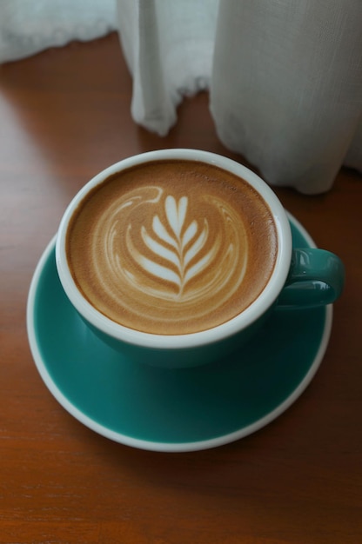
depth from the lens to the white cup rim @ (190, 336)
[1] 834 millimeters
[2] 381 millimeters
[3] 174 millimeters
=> 2
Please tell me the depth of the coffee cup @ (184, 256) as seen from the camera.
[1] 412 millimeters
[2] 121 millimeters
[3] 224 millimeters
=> 1
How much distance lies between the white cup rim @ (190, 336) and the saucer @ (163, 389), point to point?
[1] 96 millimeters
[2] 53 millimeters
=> 2
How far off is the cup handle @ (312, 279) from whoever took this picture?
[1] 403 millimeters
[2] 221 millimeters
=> 1
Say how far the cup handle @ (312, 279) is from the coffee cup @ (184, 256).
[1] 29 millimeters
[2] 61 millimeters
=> 2
